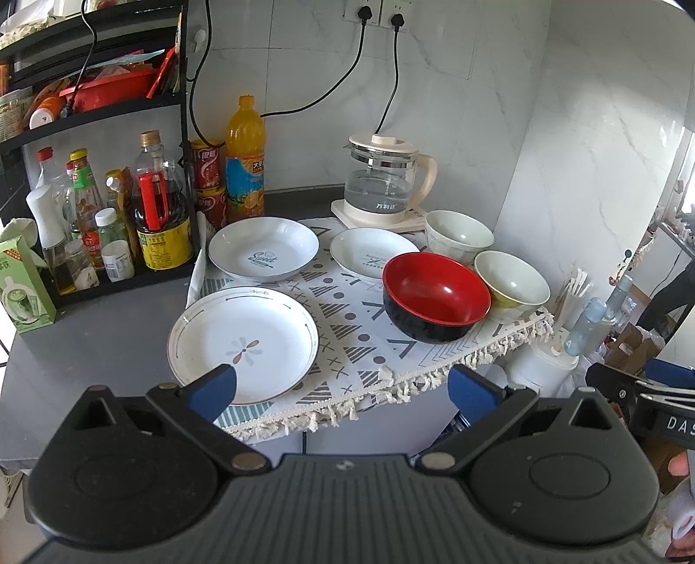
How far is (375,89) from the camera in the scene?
69.2 centimetres

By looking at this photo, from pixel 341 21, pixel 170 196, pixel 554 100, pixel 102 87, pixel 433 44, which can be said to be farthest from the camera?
pixel 554 100

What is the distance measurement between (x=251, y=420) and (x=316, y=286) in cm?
26.8

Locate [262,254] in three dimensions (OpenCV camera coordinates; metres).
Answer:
(-0.159, -0.070, 0.615)

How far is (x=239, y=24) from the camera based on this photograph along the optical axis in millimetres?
462

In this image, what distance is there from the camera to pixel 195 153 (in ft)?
1.828

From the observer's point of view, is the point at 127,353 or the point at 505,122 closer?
the point at 127,353

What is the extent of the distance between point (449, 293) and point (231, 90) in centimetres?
59.3

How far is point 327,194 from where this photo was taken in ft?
2.639

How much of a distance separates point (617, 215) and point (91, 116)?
137.5cm

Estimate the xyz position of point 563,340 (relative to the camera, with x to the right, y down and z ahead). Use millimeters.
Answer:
(740, 172, 900)

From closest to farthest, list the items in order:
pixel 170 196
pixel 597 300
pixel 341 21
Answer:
pixel 170 196, pixel 341 21, pixel 597 300

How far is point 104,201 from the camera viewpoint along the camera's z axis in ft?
1.461

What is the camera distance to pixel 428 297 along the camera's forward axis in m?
0.534

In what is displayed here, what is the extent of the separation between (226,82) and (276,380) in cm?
58.6

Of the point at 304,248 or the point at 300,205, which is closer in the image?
the point at 304,248

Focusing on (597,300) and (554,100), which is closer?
(597,300)

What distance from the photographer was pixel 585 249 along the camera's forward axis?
925mm

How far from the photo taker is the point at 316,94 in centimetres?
64.3

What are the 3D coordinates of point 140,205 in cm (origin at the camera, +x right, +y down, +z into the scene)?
(-34.6, -14.3, 45.7)

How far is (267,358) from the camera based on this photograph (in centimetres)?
42.3

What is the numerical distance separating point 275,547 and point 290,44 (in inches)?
29.97

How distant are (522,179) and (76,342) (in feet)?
4.778
